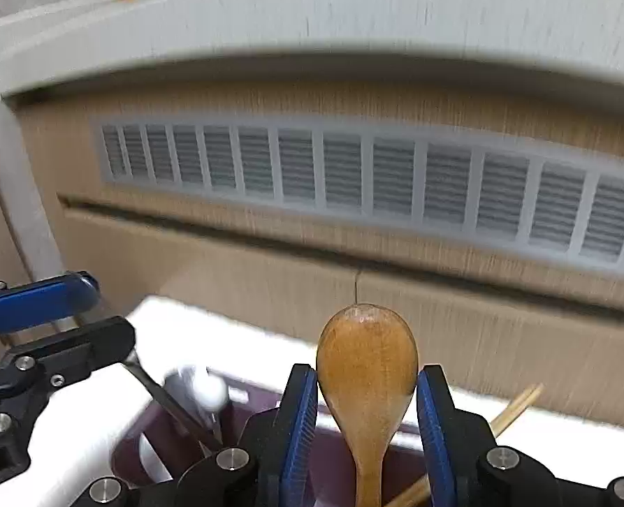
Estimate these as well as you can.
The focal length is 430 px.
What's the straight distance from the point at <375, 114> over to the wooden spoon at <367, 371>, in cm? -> 19.9 cm
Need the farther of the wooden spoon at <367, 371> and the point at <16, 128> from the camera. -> the point at <16, 128>
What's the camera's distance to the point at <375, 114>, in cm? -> 27.2 cm
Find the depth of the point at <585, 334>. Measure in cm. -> 27.7 cm
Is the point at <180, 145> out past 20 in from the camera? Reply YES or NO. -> NO
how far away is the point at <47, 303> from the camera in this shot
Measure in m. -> 0.162 m
